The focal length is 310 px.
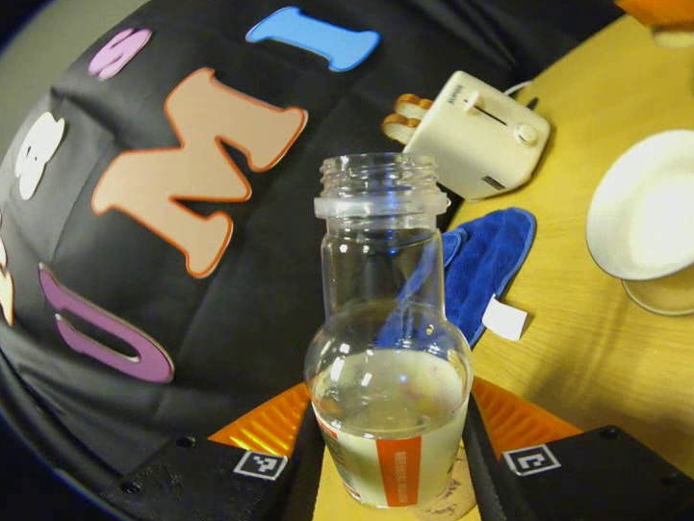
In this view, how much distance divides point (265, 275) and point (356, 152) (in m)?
0.279

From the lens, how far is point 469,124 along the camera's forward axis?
11.43 inches

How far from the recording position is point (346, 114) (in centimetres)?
48.9

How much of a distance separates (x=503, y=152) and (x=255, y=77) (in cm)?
47.4

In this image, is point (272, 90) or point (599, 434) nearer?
point (599, 434)

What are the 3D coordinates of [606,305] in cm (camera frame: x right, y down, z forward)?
(15.4, 3.4, 13.5)

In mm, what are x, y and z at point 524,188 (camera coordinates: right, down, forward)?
(211, -98, 316)

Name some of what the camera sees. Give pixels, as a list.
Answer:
- water bottle (388, 346)

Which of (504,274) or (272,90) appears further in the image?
(272,90)

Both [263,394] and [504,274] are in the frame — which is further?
[263,394]

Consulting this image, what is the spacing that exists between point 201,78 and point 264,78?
0.134 metres

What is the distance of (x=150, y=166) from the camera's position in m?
0.453

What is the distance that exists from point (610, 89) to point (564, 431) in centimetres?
39.2

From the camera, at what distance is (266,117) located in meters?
0.472

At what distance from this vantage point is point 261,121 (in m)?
0.471

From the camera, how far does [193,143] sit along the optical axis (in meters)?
0.459

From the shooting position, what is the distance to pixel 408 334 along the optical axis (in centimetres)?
9.3

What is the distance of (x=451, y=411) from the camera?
0.091 metres
